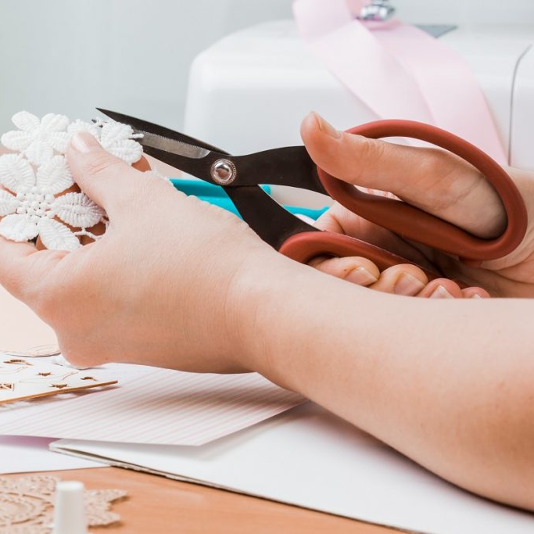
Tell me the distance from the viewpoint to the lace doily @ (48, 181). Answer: 60.4 cm
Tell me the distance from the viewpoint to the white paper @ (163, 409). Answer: 55.5 cm
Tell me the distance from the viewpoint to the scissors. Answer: 60.3 cm
